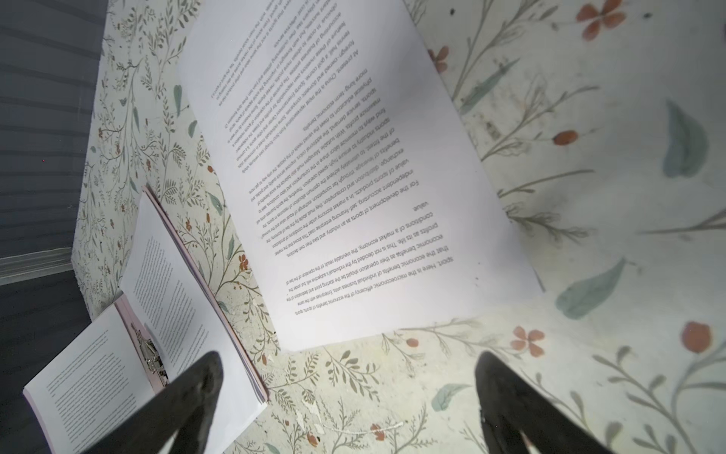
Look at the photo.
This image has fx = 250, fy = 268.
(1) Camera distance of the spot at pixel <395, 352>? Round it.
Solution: Approximately 17 centimeters.
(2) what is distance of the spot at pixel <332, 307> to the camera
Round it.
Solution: Approximately 20 centimeters.
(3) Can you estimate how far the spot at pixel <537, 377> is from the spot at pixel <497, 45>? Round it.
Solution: Approximately 15 centimeters.
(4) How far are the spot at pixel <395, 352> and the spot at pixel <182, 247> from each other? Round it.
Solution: Approximately 29 centimeters.
